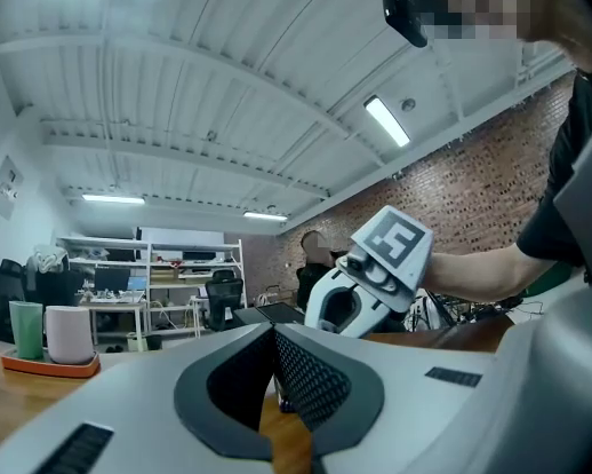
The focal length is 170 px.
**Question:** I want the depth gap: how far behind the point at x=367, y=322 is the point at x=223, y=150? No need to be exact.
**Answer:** 2.1m.

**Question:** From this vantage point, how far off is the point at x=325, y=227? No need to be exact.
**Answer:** 4.1m.

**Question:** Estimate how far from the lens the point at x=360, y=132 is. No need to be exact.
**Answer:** 2.4m.

